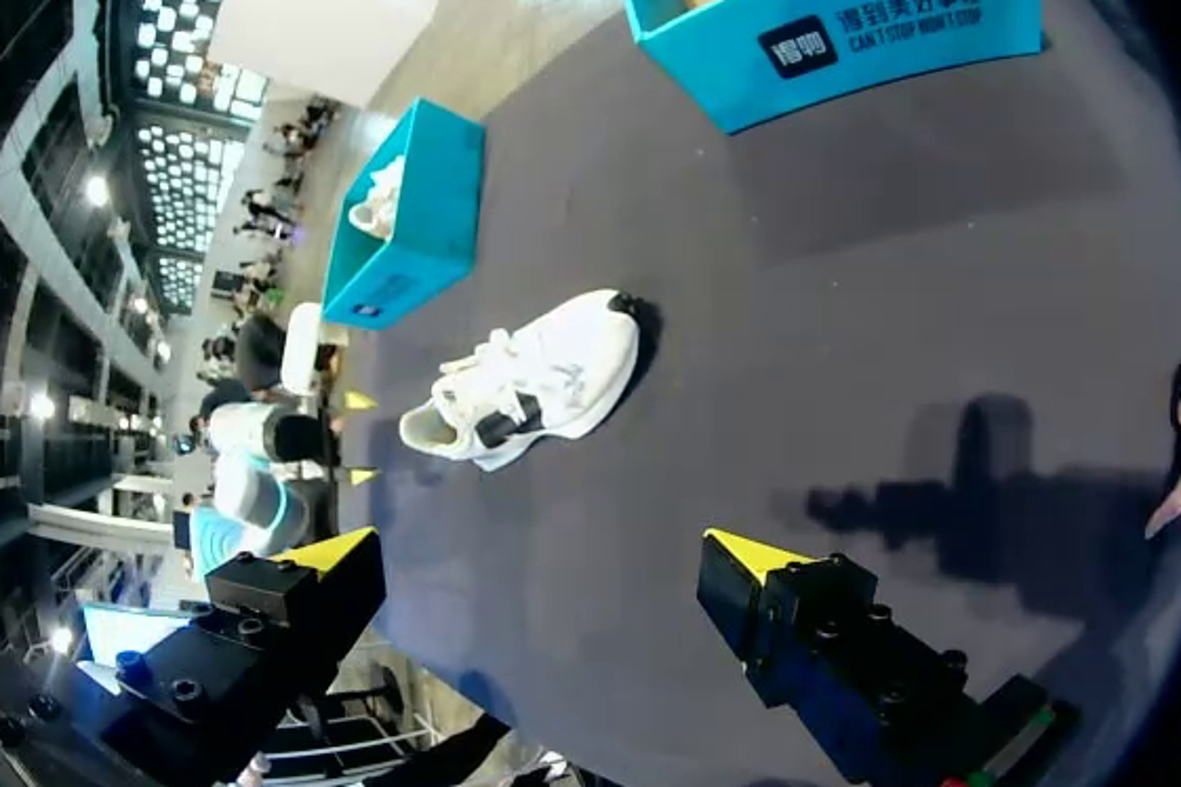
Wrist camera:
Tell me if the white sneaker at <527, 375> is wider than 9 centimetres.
Yes
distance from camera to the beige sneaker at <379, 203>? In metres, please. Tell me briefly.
Looking through the camera, the beige sneaker at <379, 203> is about 0.749 metres away.
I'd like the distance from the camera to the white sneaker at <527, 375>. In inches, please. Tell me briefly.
In camera coordinates, the white sneaker at <527, 375> has a depth of 15.2 inches.
